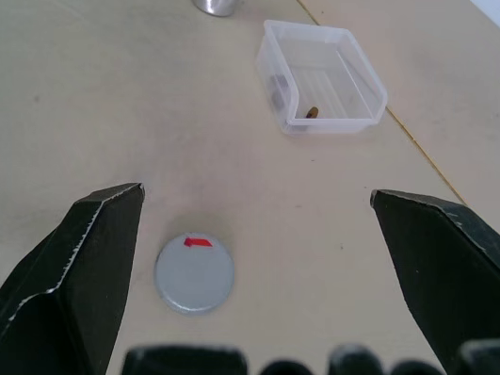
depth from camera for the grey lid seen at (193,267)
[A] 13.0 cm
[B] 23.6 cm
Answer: B
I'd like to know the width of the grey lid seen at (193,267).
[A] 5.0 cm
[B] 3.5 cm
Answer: A
